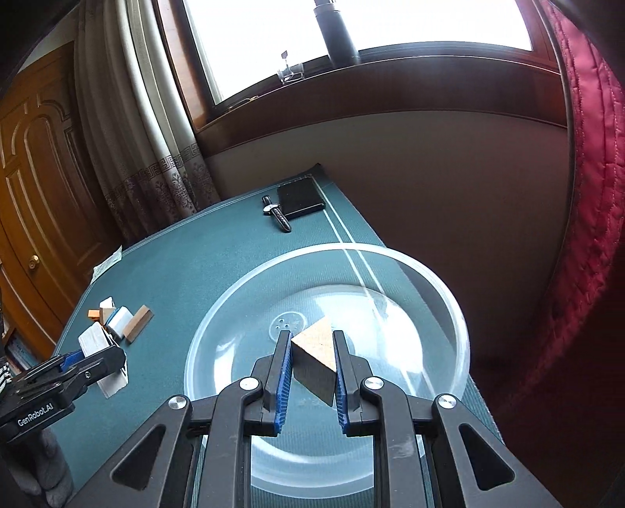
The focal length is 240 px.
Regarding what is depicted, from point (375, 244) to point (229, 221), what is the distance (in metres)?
0.318

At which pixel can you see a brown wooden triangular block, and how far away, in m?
(316,351), 0.101 m

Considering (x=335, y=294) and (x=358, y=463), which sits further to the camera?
(x=335, y=294)

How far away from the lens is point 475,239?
0.458 metres

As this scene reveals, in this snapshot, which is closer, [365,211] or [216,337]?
[216,337]

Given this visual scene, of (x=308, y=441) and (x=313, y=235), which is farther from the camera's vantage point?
(x=313, y=235)

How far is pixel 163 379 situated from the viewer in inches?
8.35

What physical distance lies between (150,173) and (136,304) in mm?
622

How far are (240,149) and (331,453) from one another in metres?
0.752

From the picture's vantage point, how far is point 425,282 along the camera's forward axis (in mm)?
192

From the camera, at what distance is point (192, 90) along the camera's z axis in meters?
0.592

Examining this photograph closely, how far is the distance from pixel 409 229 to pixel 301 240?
0.330m

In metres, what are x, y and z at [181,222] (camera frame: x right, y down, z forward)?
(-0.360, -0.144, 0.575)

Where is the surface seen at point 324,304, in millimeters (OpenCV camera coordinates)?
(11, 29, 239)

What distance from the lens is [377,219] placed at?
57.3 cm

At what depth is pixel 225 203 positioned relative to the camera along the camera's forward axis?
0.566m

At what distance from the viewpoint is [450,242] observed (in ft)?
1.651

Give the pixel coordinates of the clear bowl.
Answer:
(234, 301)

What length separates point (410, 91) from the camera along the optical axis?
0.333 m
